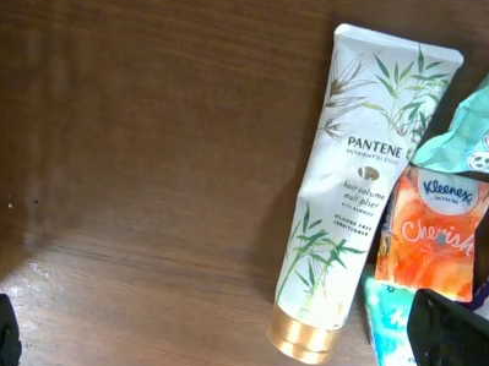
* **the Pantene tube @ (390,72) fingertip range:** 19.7 cm
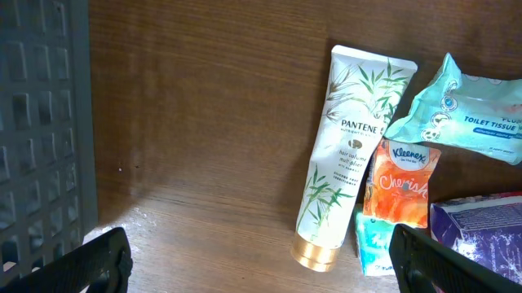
* **the orange tissue pack @ (403,165) fingertip range:** 19.4 cm
